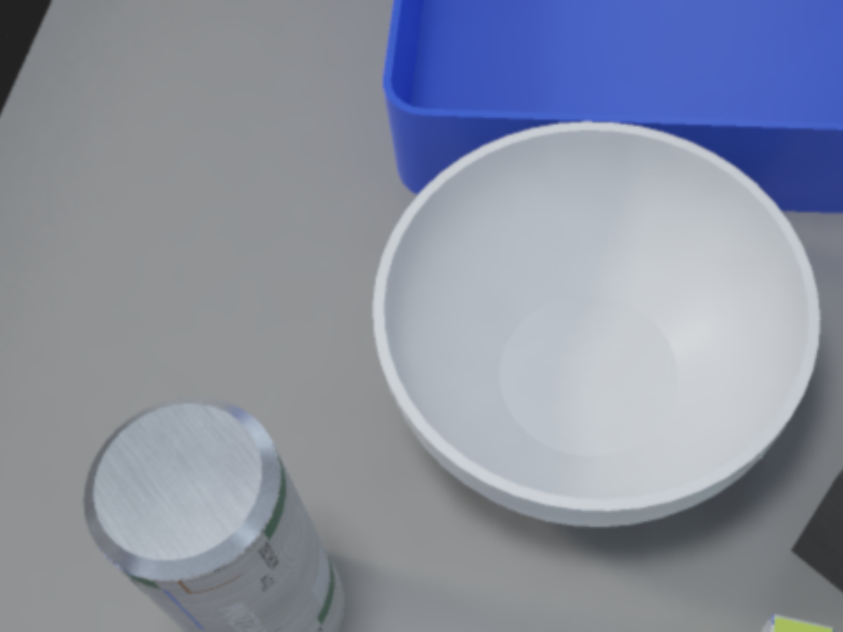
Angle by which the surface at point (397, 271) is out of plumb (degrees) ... 6
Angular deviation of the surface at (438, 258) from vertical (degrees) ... 28
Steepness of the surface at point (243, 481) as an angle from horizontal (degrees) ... 0
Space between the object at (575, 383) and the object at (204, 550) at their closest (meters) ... 0.046
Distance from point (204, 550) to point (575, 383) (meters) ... 0.200
